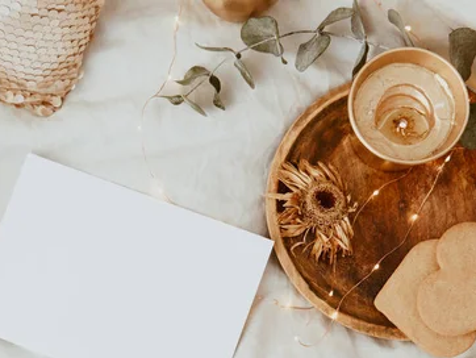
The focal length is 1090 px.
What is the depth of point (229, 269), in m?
0.844
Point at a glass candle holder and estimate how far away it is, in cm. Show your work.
Position in the image: (408, 107)
Edges: (347, 105), (468, 107)
Size in pixels = sqrt((468 - 347)^2 + (107 - 105)^2) = 121 px
True size: about 9.0 cm
Distance = focal length * true size / size in pixels = 1090 * 9.0 / 121 = 81.1 cm
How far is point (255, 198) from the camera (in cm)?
85.2
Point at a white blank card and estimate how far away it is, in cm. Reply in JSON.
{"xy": [119, 284], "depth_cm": 84.7}
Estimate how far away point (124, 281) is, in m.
0.847
